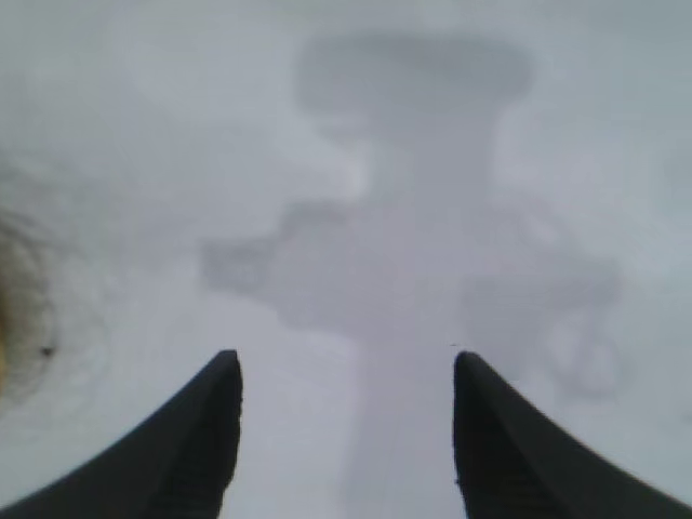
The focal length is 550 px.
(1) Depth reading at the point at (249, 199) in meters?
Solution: 0.241
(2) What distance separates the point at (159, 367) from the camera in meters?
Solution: 0.259
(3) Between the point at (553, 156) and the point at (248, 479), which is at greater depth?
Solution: point at (248, 479)
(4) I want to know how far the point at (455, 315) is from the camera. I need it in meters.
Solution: 0.237
